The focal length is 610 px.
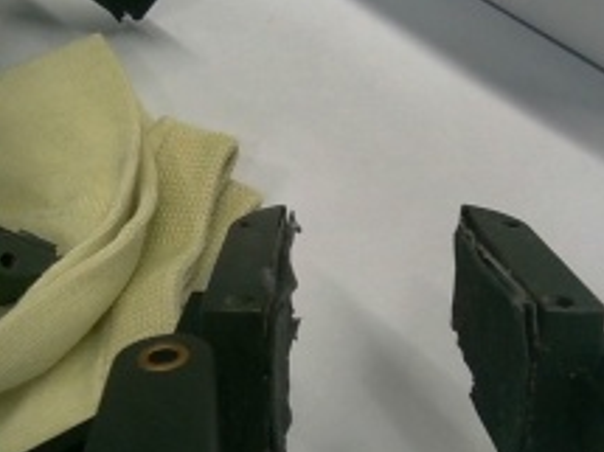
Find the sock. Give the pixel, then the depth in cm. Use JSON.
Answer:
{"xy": [88, 155], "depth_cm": 14.0}

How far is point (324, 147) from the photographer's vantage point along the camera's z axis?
0.542 feet

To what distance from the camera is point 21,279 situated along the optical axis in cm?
10.4

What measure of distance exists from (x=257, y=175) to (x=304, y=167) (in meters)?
0.01

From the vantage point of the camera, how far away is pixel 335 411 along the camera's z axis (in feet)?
0.42

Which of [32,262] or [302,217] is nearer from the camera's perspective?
[32,262]

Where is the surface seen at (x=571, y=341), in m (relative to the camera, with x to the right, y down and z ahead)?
(0.030, 0.013, 0.067)

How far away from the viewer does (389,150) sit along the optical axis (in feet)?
0.54

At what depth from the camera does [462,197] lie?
15.4cm

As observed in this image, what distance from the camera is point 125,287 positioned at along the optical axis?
0.11 m

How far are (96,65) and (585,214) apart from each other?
0.13 meters

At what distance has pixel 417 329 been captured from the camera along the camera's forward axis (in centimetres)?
13.6

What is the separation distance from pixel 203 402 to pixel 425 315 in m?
0.09

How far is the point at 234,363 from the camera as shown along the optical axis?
0.07 meters

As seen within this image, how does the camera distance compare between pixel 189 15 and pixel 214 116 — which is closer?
pixel 214 116

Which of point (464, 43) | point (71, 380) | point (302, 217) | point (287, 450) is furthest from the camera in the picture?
point (464, 43)

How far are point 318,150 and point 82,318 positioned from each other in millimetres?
82

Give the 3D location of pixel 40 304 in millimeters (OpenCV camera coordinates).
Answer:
(-42, 13, 101)
